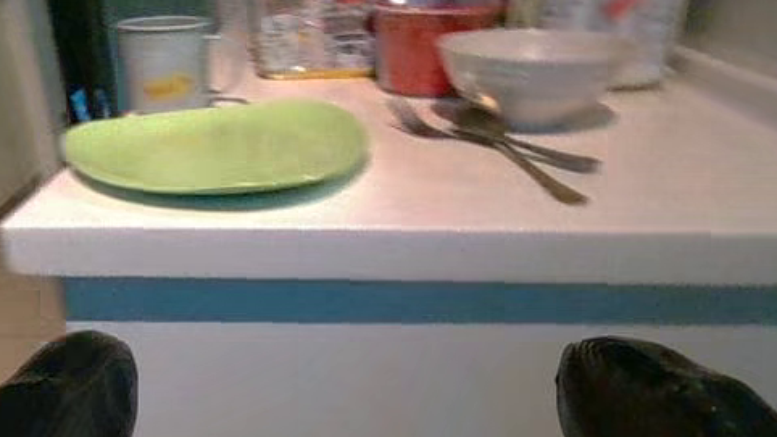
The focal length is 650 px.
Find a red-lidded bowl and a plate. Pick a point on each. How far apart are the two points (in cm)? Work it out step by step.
Red-lidded bowl: pixel (411, 70), depth ≈ 64.0 cm
Plate: pixel (274, 145), depth ≈ 51.7 cm
Difference in the image plane ≈ 16.9 cm
Depth difference = 64.0 - 51.7 = 12.3 cm
Total distance = √(difference in the image plane² + depth difference²) = √(16.9² + 12.3²) = 20.9 cm
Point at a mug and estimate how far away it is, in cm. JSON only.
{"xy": [163, 49], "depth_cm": 57.7}
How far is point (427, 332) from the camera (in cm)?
42.3
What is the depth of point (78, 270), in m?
0.397
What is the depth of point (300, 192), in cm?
42.4
